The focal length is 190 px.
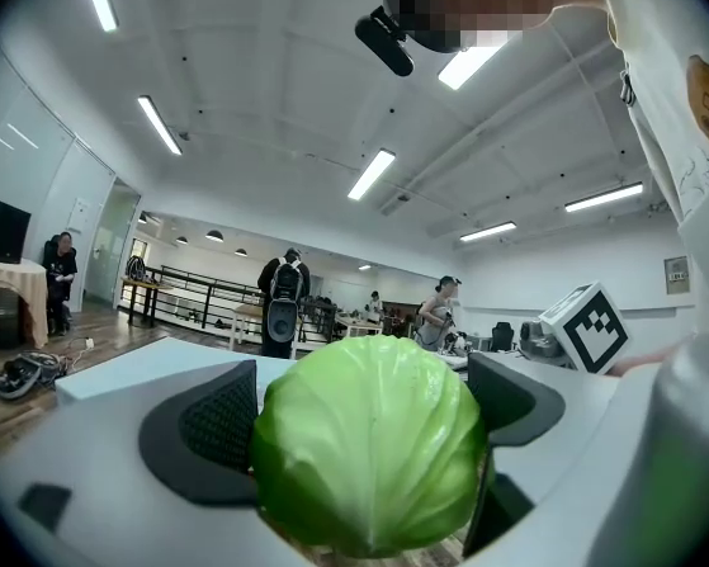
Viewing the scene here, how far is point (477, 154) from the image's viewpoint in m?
2.00

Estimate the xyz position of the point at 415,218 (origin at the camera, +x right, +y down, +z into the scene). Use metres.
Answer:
(1.526, -1.619, 4.512)

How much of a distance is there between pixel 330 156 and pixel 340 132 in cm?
59.1

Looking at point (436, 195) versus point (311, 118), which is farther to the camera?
point (436, 195)

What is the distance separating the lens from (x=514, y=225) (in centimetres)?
263.9

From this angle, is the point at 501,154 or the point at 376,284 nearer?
the point at 501,154

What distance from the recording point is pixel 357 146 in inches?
106.11

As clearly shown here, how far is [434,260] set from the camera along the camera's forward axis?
4.92m

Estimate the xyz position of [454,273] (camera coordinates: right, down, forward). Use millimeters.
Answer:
(2895, -272, 5152)

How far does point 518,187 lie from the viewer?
2431mm

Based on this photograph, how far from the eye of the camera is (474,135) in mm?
1773

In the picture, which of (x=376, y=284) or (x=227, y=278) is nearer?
(x=227, y=278)

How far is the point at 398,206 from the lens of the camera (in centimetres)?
398.7

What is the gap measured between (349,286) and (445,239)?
136.49 inches

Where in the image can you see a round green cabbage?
(369, 436)

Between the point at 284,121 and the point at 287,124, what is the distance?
0.271 feet

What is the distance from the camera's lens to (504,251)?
410.4 centimetres

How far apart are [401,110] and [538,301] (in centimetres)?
454.6
